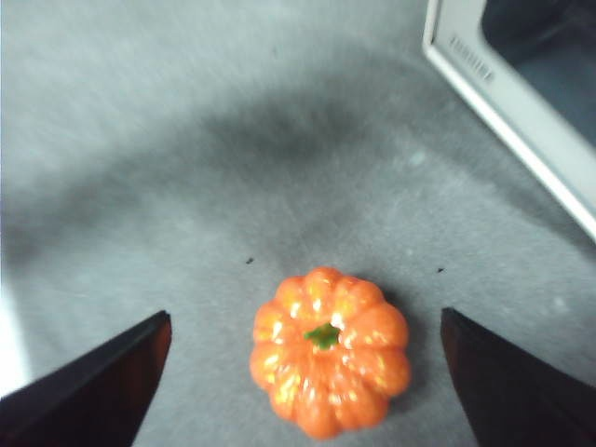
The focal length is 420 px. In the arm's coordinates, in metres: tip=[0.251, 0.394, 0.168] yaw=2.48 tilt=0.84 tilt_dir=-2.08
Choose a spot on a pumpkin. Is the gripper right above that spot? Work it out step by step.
Pumpkin: pixel (330, 348)
Going straight down, the gripper lands at: (335, 363)
Error right in the image ≈ -0.003 m
Error up in the image ≈ 0.007 m
Image right, in the arm's axes = (cos(yaw), sin(yaw)) = (cos(2.48), sin(2.48)) = (-0.789, 0.614)
Image up, in the arm's axes = (-sin(yaw), cos(yaw)) = (-0.614, -0.789)
Move = error right · image right + error up · image up = -0.003 · (-0.789, 0.614) + 0.007 · (-0.614, -0.789) = (-0.002, -0.007) m
New position = tip + move = (0.251, 0.394) + (-0.002, -0.007) = (0.249, 0.387) m
Length of the move = √((-0.002)² + (-0.007)²) = 0.007 m
Lined up (within 0.02 m)? 0.007 < 0.02, so yes
